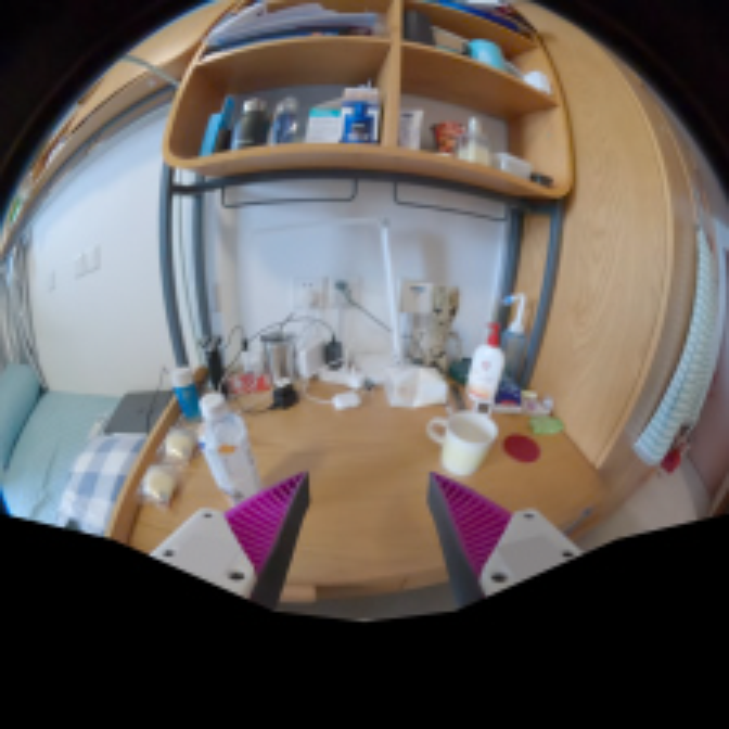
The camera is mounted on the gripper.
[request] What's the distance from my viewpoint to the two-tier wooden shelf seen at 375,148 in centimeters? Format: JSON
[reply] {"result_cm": 36.4}
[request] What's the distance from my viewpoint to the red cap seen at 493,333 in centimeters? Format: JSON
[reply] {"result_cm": 57.6}
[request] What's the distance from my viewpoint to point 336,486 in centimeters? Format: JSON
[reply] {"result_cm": 42.7}
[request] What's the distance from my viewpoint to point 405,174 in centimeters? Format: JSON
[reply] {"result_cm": 48.9}
